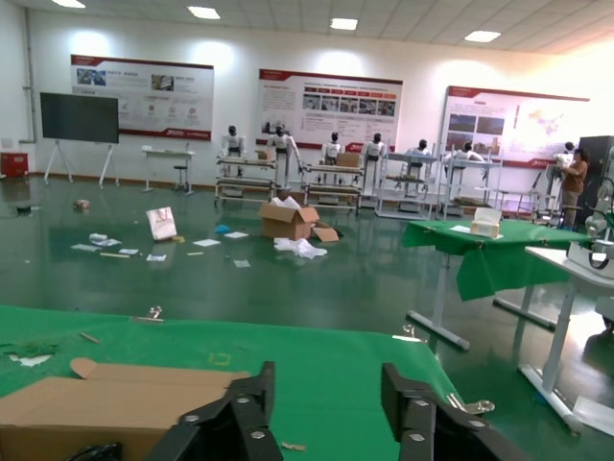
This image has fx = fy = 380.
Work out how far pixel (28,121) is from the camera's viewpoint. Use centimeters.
559.8 centimeters
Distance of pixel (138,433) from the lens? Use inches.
16.2 inches
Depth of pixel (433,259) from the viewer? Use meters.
4.125 meters
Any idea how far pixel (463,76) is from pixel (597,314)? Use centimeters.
397.1 centimeters
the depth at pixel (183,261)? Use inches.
132.1 inches
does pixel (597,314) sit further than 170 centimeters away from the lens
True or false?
true
